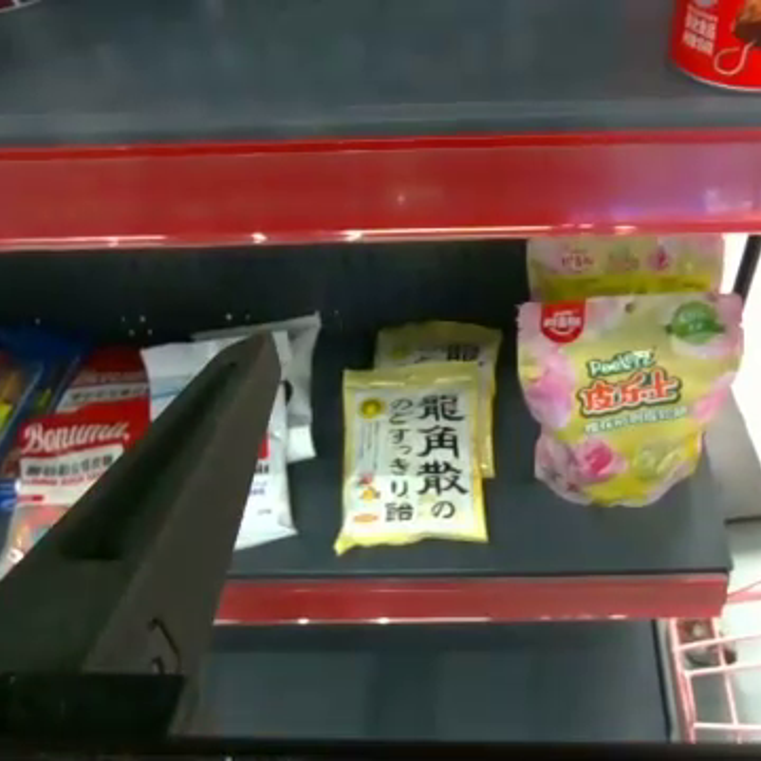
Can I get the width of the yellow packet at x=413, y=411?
About 0.118 metres, judging by the image.

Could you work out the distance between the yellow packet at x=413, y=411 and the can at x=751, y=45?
My estimate is 0.463 metres.

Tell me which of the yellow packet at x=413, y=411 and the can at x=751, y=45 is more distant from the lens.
I think the yellow packet.

